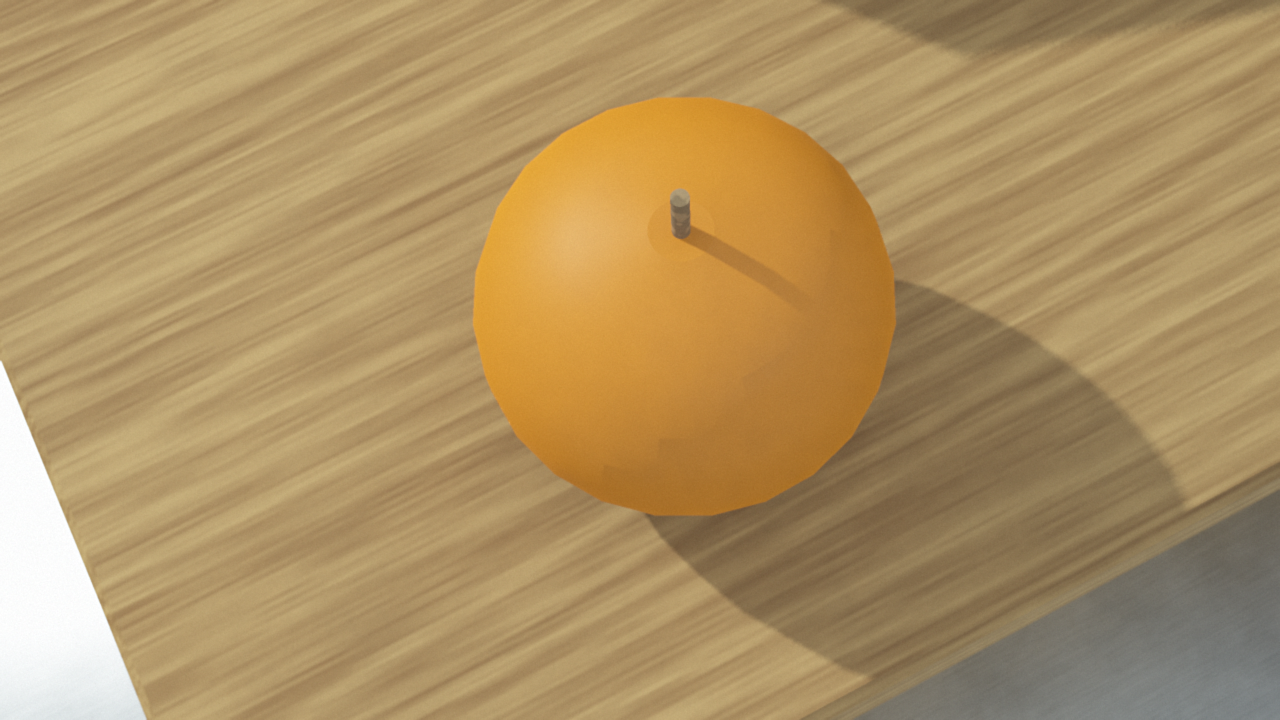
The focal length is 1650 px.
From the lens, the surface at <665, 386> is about 213 mm away.
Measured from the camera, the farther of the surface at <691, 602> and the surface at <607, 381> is the surface at <691, 602>.
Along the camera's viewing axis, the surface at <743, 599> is 255 mm out.
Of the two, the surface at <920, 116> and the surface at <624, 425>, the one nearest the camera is the surface at <624, 425>.
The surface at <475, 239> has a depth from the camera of 277 mm.
